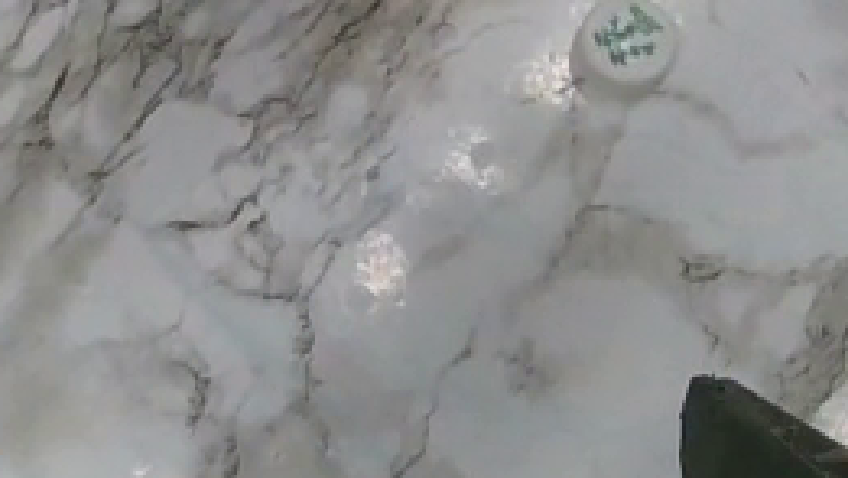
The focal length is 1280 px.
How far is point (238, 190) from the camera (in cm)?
37.9
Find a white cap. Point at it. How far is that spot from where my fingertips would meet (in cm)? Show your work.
Where the fingertips would meet: pixel (321, 410), depth: about 14.9 cm
White cap: pixel (622, 47), depth: about 38.5 cm
Forward = object depth - fingertip depth = 38.5 - 14.9 = 23.6 cm
Right of the fingertips: about 8.1 cm
Down from the fingertips: about -8.0 cm
Straight-line distance = sqrt(forward^2 + right^2 + down^2) = sqrt(23.6^2 + 8.1^2 + (-8.0)^2) = 26.2 cm
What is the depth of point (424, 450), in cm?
36.4
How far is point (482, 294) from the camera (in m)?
0.375
